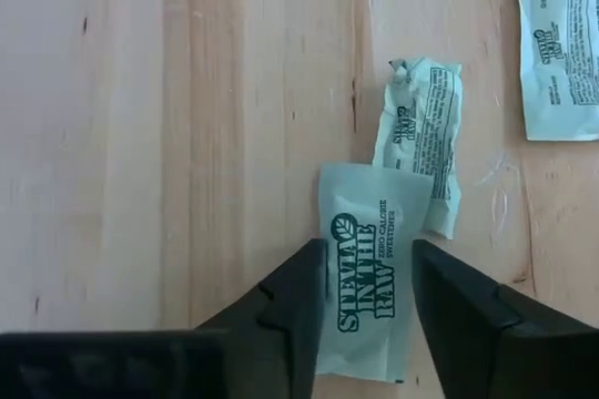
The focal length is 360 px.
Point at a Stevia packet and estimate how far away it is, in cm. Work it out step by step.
Location: (367, 272)
Edges: (352, 377), (377, 168)
Size in pixels = √((377 - 352)² + (377 - 168)²) = 210 px
Physical size ≈ 6.0 cm
Distance = focal length × physical size / size in pixels = 360 × 6.0 / 210 = 10.3 cm
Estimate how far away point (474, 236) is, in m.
0.110
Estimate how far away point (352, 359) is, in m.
0.101
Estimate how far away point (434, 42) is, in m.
0.120
